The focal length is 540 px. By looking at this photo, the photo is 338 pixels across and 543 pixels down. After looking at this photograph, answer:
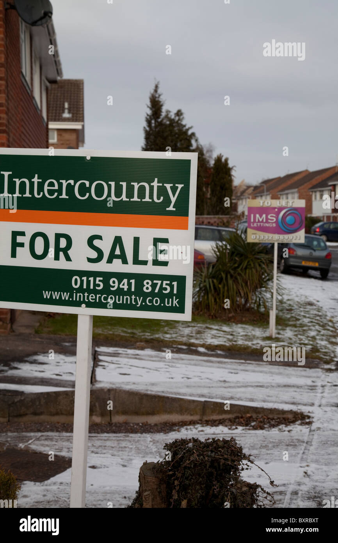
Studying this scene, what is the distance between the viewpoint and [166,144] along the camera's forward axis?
163 feet

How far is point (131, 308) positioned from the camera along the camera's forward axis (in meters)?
2.46

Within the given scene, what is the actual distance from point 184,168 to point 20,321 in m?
8.07

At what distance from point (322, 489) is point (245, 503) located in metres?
1.68

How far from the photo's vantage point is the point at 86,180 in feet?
8.18

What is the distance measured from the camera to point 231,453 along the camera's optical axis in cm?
301

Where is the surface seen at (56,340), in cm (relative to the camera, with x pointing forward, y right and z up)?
(859, -181, -110)

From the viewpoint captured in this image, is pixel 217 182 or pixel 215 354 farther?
pixel 217 182

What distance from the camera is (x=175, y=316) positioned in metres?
2.44

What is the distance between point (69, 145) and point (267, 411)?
3114cm

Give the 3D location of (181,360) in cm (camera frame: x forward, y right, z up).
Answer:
(816, 19, -136)

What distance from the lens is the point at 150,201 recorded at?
244 cm

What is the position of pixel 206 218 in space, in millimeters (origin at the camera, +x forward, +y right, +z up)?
(35156, 2447, 3446)

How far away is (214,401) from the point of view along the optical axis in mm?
5992

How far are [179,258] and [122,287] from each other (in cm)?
30

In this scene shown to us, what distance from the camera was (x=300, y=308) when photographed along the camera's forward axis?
13531 mm

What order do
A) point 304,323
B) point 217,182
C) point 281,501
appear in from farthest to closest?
point 217,182, point 304,323, point 281,501

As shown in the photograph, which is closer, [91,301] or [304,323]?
[91,301]

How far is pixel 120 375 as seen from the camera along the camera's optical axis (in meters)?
6.86

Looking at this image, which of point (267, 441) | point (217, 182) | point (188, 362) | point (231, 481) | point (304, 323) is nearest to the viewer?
point (231, 481)

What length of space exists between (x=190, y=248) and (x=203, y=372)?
5.32 metres

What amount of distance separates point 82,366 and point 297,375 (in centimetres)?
580
